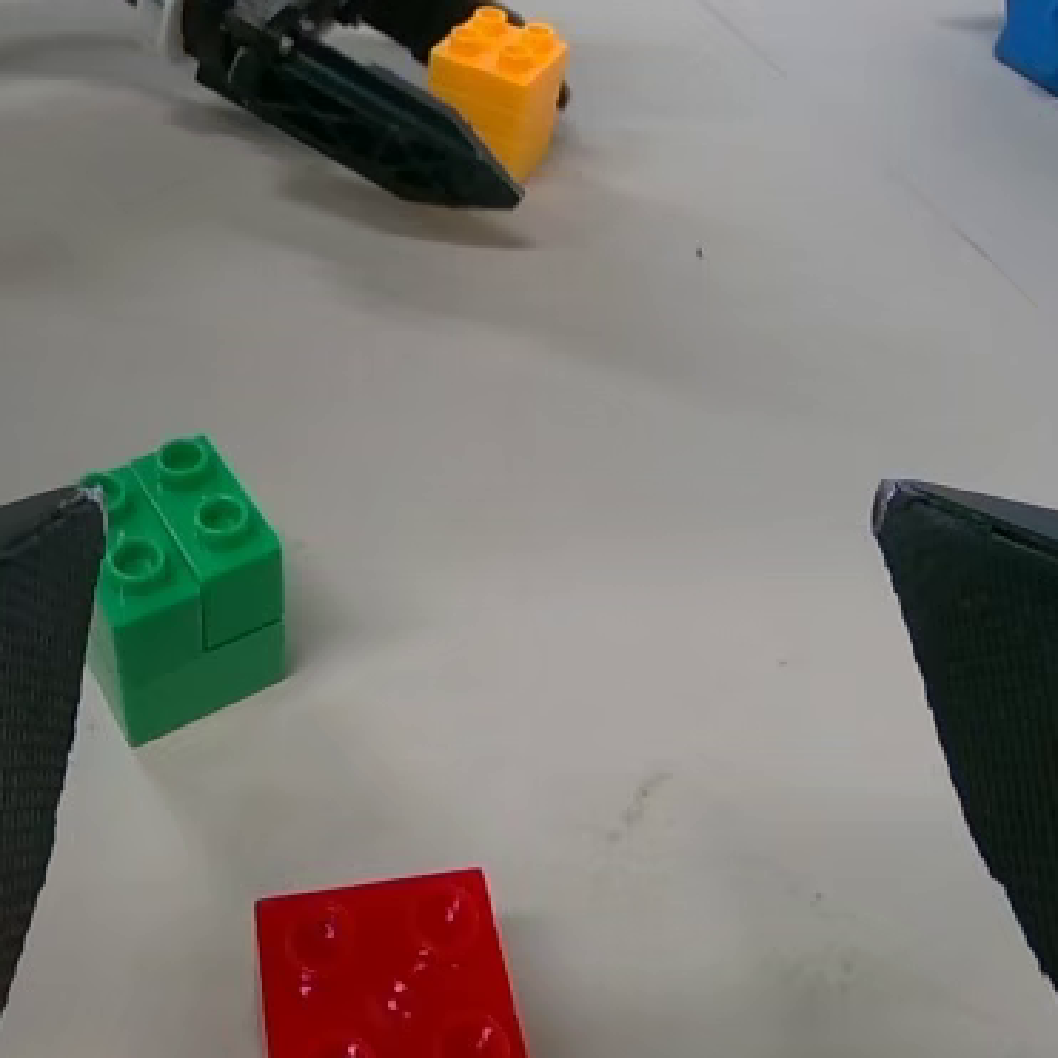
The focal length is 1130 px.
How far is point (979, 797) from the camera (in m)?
0.085
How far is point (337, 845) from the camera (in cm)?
18.1
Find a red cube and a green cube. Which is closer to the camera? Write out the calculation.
Red cube: pixel (392, 976), depth ~ 13.6 cm
Green cube: pixel (189, 586), depth ~ 17.5 cm
Comparison: 13.6 < 17.5
Closer: red cube
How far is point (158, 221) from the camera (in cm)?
29.7
